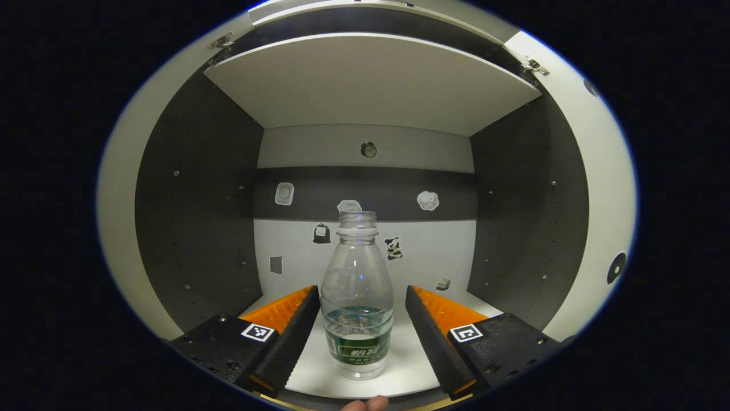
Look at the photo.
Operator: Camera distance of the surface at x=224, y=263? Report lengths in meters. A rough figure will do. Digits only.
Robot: 0.22
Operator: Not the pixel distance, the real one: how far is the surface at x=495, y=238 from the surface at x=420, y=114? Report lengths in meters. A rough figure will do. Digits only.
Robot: 0.32
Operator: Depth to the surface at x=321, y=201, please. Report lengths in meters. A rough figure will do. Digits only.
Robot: 0.34
